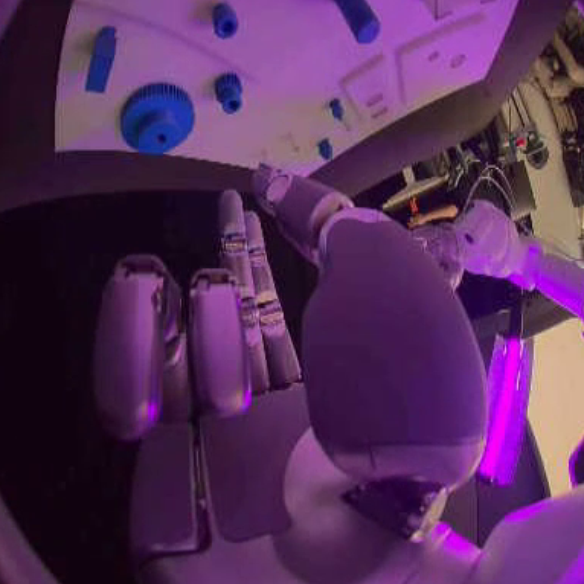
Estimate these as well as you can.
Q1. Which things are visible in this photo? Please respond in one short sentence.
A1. The view shows a robotic hand with jointed fingers, a pale panel holding several plastic parts, a glowing light strip and some background clutter.

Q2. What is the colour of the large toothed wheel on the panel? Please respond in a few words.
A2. It is blue.

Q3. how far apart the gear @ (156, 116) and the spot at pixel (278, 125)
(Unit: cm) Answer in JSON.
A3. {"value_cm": 14.0}

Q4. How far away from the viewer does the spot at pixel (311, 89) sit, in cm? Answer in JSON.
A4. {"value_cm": 16.5}

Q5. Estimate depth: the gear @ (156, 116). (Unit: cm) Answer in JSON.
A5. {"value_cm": 11.0}

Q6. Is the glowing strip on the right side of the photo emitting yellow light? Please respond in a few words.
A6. No, its light is purple.

